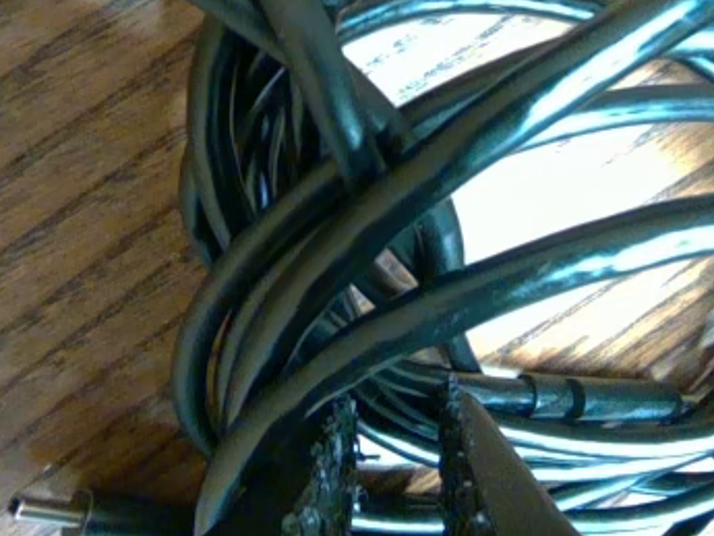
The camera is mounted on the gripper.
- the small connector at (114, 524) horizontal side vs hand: Left.
